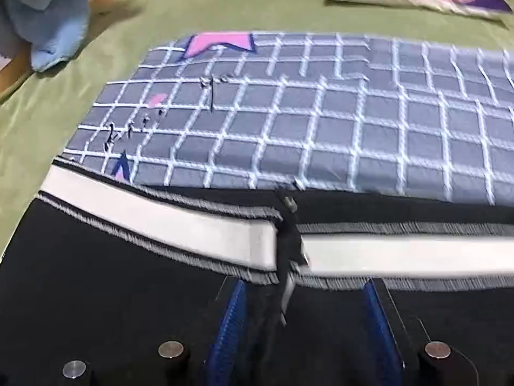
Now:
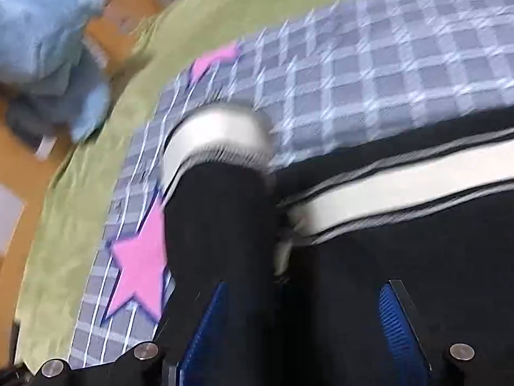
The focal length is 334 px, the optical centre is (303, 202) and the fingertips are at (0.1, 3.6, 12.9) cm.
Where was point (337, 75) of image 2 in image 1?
[368, 111]
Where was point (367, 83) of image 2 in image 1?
[401, 133]
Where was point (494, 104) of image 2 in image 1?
out of view
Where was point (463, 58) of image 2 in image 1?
[491, 144]
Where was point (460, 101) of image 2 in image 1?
[489, 186]
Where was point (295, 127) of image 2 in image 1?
[315, 150]
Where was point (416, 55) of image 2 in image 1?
[449, 124]
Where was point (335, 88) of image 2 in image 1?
[365, 125]
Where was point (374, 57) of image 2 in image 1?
[408, 109]
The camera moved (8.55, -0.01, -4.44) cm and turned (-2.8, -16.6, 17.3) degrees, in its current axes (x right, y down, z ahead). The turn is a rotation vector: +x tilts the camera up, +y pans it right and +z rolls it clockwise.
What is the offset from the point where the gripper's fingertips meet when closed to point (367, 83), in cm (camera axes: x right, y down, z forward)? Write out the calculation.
Same point in image 1: (401, 133)
Lens distortion: small
Without the rotation = (401, 133) rotated by (2.8, 16.6, -17.3) degrees = (487, 60)
Parallax in x = 487 − 367 = 120 px
Pixels from centre = 487 − 303 = 184 px
Depth = (focal length × move right − pixels from centre × move ahead) / parallax = (334 × 8.55 − 184 × (-4.44)) / 120 = (2855.7 − (-816.96)) / 120 = 3672.66 / 120 = 30.6 cm
Right of the camera ≈ 6.2 cm
Down from the camera ≈ -11.6 cm
From the fingertips = (right, down, depth) − fingertips = (6.2, -11.6, 30.6) − (0.1, 3.6, 12.9) = (6.1, -15.2, 17.7) cm
Between the fingers? no
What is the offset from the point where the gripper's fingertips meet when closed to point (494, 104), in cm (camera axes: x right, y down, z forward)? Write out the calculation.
Same point in image 1: out of view, so can't triangulate
Depth ≈ 23.8 cm
Right of the camera ≈ 16.0 cm
Down from the camera ≈ -8.2 cm
From the fingertips = (right, down, depth) − fingertips = (16.0, -8.2, 23.8) − (0.1, 3.6, 12.9) = (15.9, -11.8, 10.9) cm
Between the fingers? no
